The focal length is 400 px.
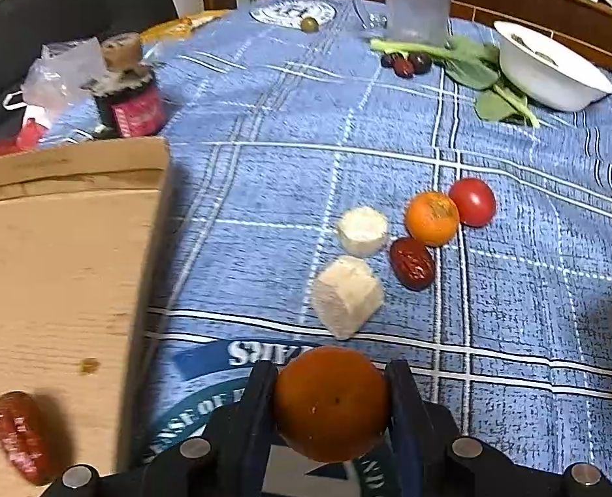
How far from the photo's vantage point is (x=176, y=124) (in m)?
0.332

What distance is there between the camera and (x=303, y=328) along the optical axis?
0.647 feet

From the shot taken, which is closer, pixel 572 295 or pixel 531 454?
pixel 531 454

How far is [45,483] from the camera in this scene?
4.84 inches

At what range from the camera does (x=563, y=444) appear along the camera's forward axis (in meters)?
0.146

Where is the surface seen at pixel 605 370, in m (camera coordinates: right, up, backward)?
(0.165, -0.066, -0.170)

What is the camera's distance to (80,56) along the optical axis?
25.54 inches

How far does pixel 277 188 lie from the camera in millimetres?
268

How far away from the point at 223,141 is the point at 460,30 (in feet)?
1.383

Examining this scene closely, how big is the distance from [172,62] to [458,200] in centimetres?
33.8

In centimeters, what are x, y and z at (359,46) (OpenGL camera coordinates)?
(6.3, 25.0, -45.0)

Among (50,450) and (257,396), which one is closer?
(257,396)

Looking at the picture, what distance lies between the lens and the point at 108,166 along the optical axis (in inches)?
9.82

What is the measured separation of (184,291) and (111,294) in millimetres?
43

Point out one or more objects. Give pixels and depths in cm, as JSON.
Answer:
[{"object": "white bowl", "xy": [552, 68], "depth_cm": 30.7}, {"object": "red-labelled jar", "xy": [128, 98], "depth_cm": 28.4}, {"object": "red date", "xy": [412, 262], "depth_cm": 20.4}, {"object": "tomato", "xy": [473, 202], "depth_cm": 23.1}, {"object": "cardboard tray", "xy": [22, 245], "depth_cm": 22.4}, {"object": "orange mandarin", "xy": [330, 403], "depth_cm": 9.8}]

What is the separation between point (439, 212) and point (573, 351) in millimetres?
110

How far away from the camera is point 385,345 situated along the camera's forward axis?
189 mm
